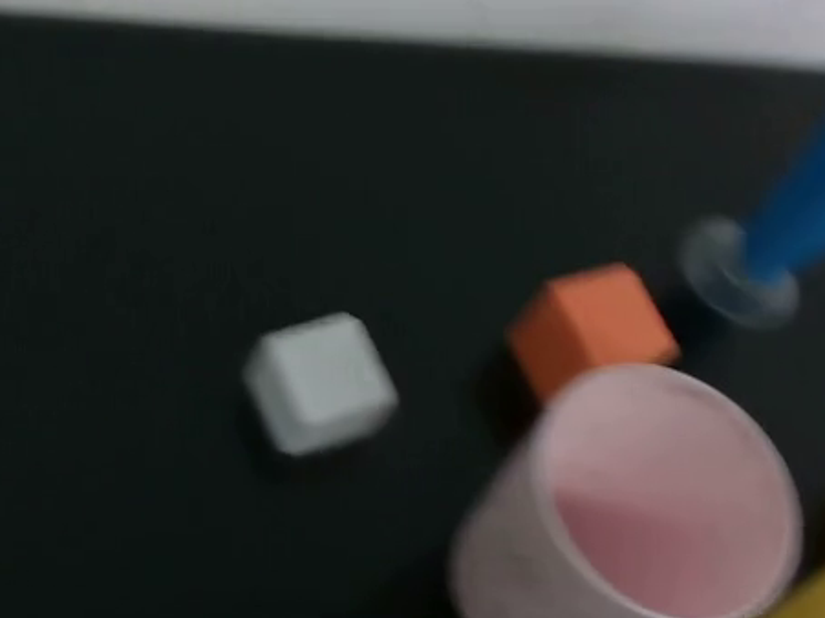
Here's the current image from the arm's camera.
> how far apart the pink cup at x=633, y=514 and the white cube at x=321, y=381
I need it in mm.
109 mm
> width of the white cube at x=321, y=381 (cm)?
4.8 cm
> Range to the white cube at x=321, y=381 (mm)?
371 mm
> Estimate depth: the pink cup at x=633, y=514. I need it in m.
0.348 m
